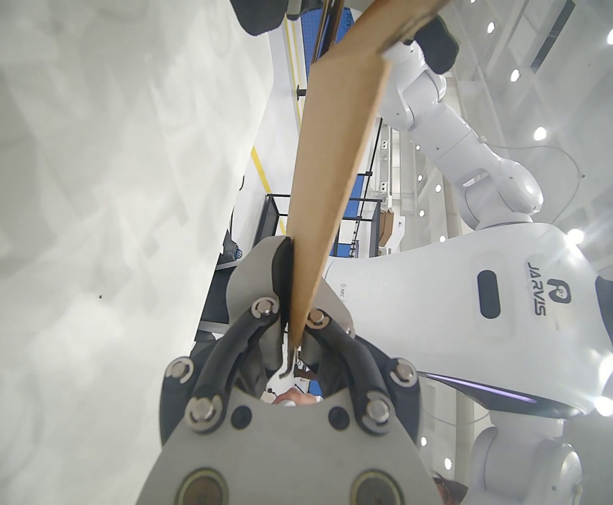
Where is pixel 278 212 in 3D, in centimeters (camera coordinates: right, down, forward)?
(-15.0, -47.8, 249.3)

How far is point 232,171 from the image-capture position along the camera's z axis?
0.384m

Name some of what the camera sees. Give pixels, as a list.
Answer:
- cardboard panel (335, 142)

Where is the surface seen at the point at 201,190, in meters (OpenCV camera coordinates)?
(-0.120, -0.088, 0.299)

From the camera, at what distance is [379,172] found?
4.463 meters

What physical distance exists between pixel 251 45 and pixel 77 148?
15.44 inches

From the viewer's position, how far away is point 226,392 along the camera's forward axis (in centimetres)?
6.3

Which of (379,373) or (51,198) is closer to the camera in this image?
(379,373)

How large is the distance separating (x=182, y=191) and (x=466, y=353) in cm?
42.7

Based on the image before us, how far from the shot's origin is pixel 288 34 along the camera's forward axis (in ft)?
7.735

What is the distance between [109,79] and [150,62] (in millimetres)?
53

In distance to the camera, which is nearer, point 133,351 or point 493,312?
point 133,351

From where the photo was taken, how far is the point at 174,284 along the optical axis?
10.37 inches

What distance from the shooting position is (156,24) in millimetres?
188

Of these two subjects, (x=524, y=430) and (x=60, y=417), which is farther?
(x=524, y=430)

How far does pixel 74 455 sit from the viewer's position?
0.148 m

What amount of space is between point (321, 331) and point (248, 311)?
0.096ft

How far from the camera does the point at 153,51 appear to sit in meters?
0.193
